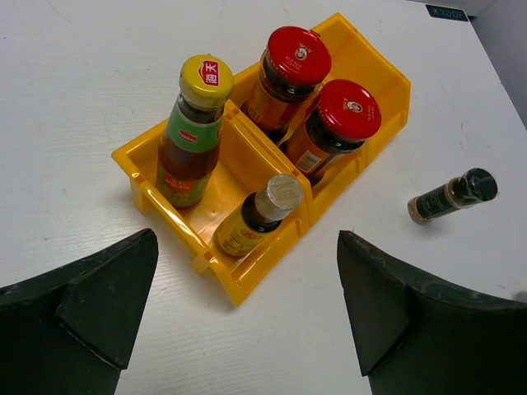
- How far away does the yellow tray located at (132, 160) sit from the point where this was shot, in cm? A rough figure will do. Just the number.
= 29
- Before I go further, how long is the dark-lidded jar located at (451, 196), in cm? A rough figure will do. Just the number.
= 11
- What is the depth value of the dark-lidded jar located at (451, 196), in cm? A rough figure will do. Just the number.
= 39
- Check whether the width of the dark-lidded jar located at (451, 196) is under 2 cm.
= No
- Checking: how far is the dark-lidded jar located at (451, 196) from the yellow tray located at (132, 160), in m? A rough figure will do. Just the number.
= 0.36
